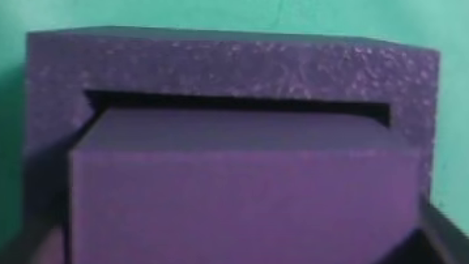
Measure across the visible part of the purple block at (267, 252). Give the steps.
Actual span: about 4.8 cm
Endpoints: (72, 252), (388, 252)
Span in pixels = 388 - 72 = 316 px
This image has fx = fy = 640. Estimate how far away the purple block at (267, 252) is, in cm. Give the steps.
Depth = focal length * actual span / span in pixels = 640 * 4.8 / 316 = 9.7 cm
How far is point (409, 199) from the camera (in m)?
0.100
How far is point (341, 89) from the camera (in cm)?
12.7
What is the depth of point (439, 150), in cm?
20.8
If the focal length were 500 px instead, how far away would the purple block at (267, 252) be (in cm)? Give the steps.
Depth = focal length * actual span / span in pixels = 500 * 4.8 / 316 = 7.6 cm
